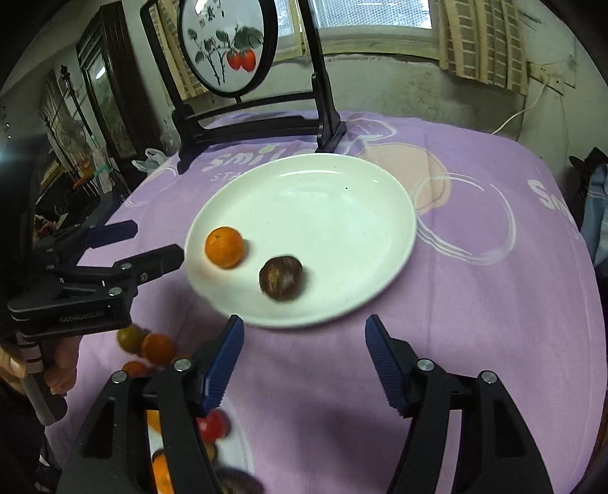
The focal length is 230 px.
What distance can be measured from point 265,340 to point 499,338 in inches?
8.31

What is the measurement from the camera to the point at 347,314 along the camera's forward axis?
0.647ft

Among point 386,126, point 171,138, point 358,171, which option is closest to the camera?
point 358,171

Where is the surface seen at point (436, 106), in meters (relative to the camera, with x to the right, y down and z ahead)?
(0.522, -0.610, 0.680)

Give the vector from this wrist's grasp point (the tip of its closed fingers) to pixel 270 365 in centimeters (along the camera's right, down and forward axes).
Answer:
(-3.0, 5.3, 5.2)

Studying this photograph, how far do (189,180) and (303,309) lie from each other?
1.201ft

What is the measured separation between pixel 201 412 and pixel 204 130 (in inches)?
23.88

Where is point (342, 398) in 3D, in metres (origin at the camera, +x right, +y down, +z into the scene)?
(0.028, 0.106, 0.155)

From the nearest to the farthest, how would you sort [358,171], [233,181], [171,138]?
1. [358,171]
2. [233,181]
3. [171,138]

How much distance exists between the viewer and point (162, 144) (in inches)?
48.62

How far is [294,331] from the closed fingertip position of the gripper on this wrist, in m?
0.073

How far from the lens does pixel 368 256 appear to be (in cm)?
22.3

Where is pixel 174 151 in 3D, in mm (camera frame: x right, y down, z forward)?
(-838, -697, 1219)

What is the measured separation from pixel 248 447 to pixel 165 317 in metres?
0.168

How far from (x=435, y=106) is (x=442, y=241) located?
843mm

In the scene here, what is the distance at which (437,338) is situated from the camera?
0.537 feet

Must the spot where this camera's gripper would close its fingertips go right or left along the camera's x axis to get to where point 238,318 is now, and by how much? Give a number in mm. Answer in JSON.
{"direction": "left", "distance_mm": 33}

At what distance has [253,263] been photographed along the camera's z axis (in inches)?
9.66

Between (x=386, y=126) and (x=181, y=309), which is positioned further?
(x=386, y=126)

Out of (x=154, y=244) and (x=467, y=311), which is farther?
(x=154, y=244)

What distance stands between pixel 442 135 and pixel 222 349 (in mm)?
453

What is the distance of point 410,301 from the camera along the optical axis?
0.190m

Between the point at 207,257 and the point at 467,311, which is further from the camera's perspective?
the point at 207,257

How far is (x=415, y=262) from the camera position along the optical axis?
210mm

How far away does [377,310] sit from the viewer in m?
0.193

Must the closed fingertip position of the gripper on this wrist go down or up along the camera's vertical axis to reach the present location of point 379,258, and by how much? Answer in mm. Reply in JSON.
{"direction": "up", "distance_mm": 37}

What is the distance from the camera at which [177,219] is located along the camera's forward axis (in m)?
0.335
